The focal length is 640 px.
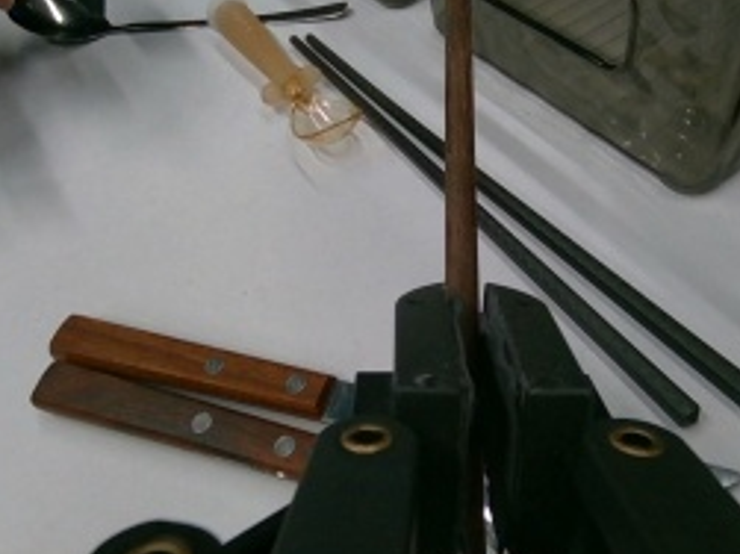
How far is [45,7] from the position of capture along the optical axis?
1.119 feet

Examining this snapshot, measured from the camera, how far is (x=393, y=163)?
242 mm

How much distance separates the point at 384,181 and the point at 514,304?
0.152 metres

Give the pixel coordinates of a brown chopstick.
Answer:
(458,113)

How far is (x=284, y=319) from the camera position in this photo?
209 millimetres

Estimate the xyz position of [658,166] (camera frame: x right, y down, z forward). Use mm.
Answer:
(95, -36, 207)

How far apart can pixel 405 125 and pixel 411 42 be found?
0.191ft

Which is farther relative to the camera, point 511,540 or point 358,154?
point 358,154

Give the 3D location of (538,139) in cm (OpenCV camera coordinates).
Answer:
(6.2, -5.0, 23.3)

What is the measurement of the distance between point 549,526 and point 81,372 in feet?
0.547

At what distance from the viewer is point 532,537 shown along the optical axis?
0.240 feet

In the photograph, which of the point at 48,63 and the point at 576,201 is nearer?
the point at 576,201

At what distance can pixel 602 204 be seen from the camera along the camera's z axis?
0.209 metres

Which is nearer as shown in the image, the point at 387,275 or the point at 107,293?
the point at 387,275

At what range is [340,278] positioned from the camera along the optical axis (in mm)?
214

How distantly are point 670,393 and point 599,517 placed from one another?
0.379 ft

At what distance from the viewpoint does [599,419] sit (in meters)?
0.072

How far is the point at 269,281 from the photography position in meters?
0.220
